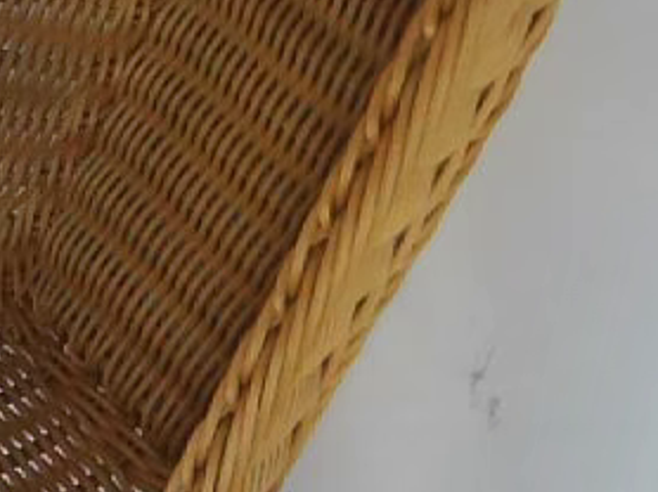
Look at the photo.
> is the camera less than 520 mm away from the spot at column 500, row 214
Yep.
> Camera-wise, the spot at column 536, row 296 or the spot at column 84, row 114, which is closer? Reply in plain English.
Of the spot at column 536, row 296 and the spot at column 84, row 114, nearest the camera position is the spot at column 536, row 296.
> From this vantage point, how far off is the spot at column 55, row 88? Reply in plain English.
The distance between the lens and the spot at column 55, row 88 is 389 mm.
